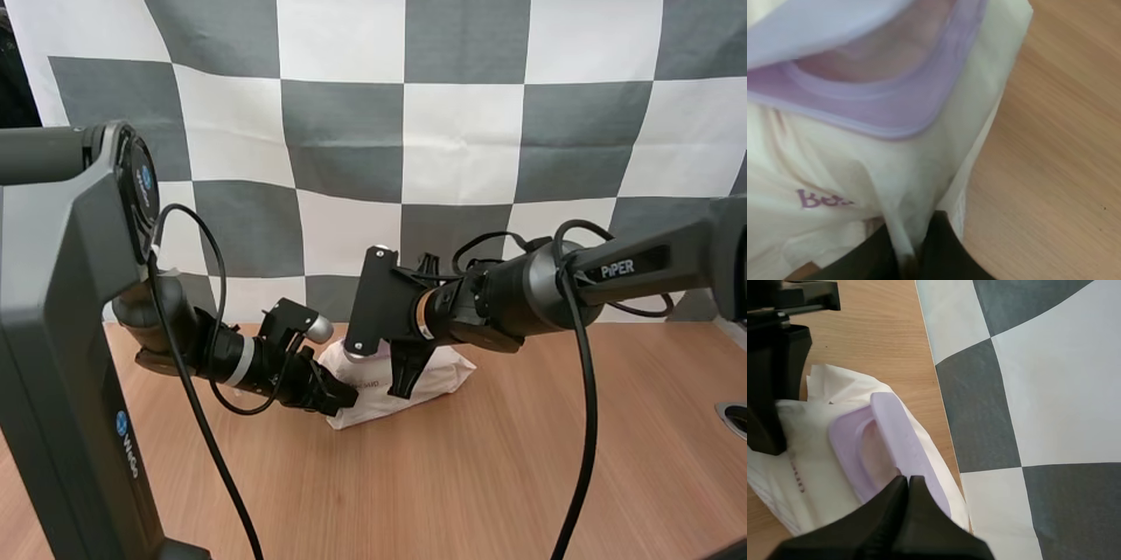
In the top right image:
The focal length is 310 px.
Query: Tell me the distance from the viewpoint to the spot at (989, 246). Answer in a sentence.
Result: The distance from the camera to the spot at (989, 246) is 16.3 centimeters.
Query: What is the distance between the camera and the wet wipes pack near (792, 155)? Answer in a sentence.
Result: The range from the camera to the wet wipes pack near (792, 155) is 12.4 centimeters.
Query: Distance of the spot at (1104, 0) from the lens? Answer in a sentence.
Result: Along the camera's viewing axis, the spot at (1104, 0) is 39.2 centimeters out.
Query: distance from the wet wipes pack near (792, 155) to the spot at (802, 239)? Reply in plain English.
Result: Straight-line distance, the wet wipes pack near (792, 155) to the spot at (802, 239): 3.7 centimeters.
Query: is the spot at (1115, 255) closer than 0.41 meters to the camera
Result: Yep
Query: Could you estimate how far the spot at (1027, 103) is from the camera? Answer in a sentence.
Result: The depth of the spot at (1027, 103) is 23.6 centimeters.
